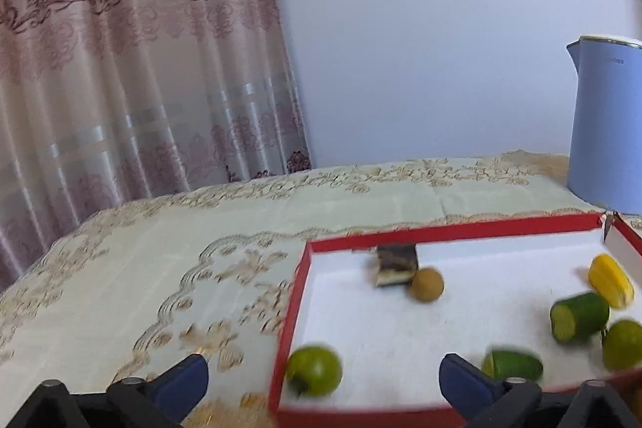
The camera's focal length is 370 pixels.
Q1. Between the brown round fruit at pixel [427, 285] and the blue kettle at pixel [622, 131], which is nearer the lens?
A1. The brown round fruit, I think.

Q2. Compare the depth of the embroidered tablecloth at pixel [155, 262] and the red-rimmed white tray at pixel [501, 230]; which is closer to the camera?
A2. The nearer one is the red-rimmed white tray.

Q3. is the brown round fruit at pixel [427, 285] thinner than 50mm across
Write 1 for yes and 0 for no.
A3. 1

Q4. If you measured from the camera, would the yellow fruit at pixel [610, 280] or the cut cucumber at pixel [580, 317] be closer?
A4. The cut cucumber is nearer.

Q5. What's the distance between the blue kettle at pixel [622, 131] and the yellow fruit at pixel [610, 280]? No need to be exact.
A5. They're about 243mm apart.

